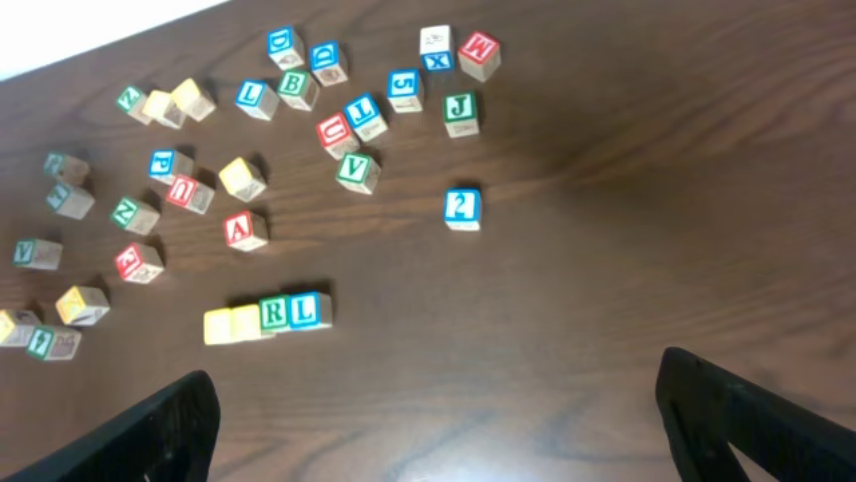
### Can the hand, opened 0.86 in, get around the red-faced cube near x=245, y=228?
no

